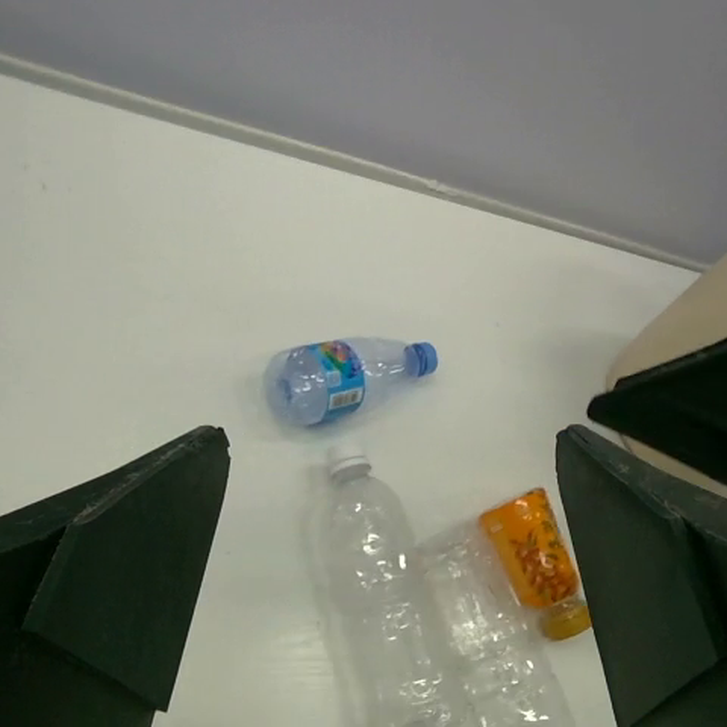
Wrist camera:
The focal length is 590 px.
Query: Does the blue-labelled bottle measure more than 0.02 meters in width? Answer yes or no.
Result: Yes.
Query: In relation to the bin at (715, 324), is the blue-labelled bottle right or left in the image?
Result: Left.
